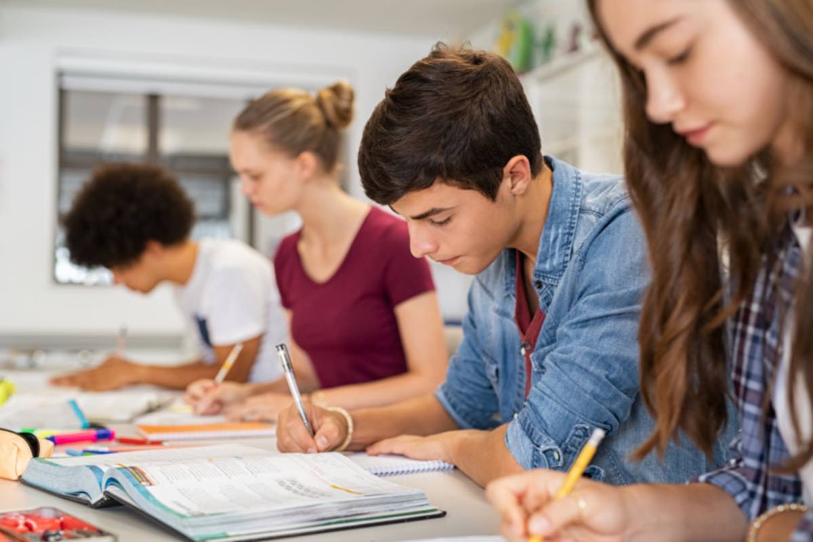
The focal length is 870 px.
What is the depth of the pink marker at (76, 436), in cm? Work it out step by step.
Edges: (45, 439), (115, 433)
Real size parallel to the image plane: about 12.3 cm
Size in pixels = sqrt((115 - 45)^2 + (439 - 433)^2) = 70 px
Depth = focal length * real size / size in pixels = 870 * 12.3 / 70 = 152.9 cm
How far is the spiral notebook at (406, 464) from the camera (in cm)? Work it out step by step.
Edges: (352, 460), (454, 468)
Real size parallel to the image plane: about 15.1 cm
Size in pixels = sqrt((454 - 352)^2 + (468 - 460)^2) = 102 px
Depth = focal length * real size / size in pixels = 870 * 15.1 / 102 = 128.8 cm
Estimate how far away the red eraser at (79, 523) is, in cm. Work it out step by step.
Edges: (59, 523), (97, 528)
Real size parallel to the image plane: about 3.9 cm
Size in pixels = sqrt((97 - 59)^2 + (528 - 523)^2) = 38 px
Depth = focal length * real size / size in pixels = 870 * 3.9 / 38 = 89.3 cm
